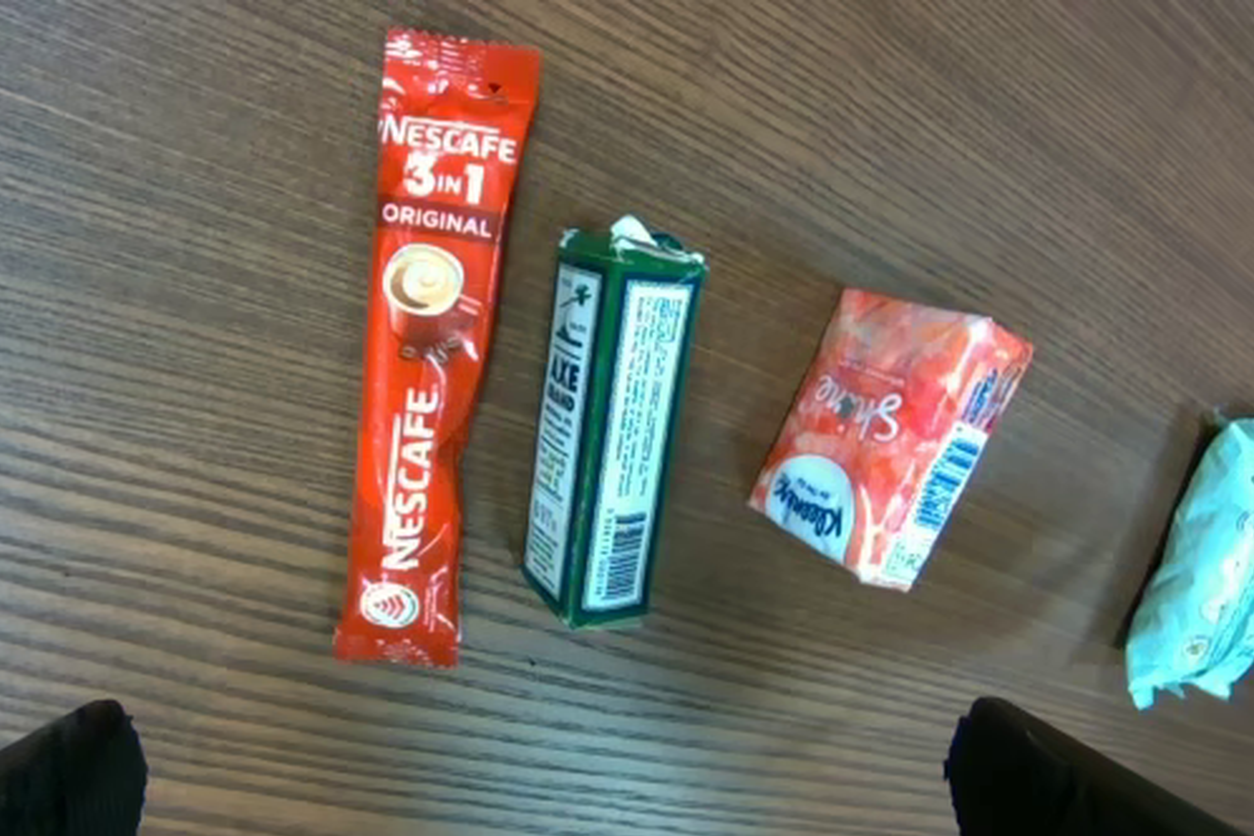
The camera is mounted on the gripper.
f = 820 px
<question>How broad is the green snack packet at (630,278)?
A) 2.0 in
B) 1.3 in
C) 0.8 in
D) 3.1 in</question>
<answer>B)</answer>
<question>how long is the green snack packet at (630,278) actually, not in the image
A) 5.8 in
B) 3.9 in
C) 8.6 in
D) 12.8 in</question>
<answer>B)</answer>
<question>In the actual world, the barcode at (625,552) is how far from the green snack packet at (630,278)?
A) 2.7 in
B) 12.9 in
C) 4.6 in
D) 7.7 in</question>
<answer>A)</answer>
